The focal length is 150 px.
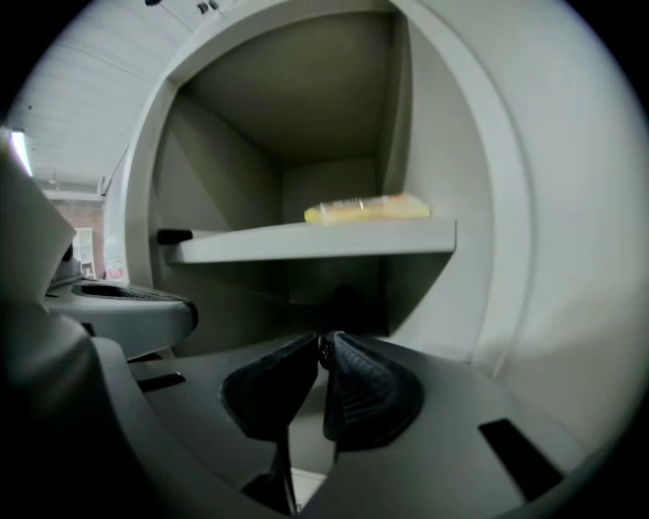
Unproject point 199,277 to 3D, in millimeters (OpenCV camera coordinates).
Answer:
(-175, 27, 176)

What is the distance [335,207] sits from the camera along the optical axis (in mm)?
141

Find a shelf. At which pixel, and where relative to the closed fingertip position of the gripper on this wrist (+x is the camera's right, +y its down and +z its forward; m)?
(315, 242), offset (0.000, -0.063, -0.007)

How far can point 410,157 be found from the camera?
14.1 cm

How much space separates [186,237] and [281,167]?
408mm

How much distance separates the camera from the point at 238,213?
0.912ft

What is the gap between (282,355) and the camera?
0.234 feet

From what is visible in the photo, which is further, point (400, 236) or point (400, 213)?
point (400, 213)

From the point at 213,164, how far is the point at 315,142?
24.1 cm

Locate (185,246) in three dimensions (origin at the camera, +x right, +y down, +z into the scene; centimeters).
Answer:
(-14.6, -1.2, 12.5)

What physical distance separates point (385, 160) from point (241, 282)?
1.207ft

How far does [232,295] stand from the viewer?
0.244 meters

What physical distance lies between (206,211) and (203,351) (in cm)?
21.1

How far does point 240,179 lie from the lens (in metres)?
0.275

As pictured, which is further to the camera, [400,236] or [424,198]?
[424,198]

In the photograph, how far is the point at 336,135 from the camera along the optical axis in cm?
29.6

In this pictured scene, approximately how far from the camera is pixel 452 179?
0.248 ft

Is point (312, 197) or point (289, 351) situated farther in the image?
point (312, 197)
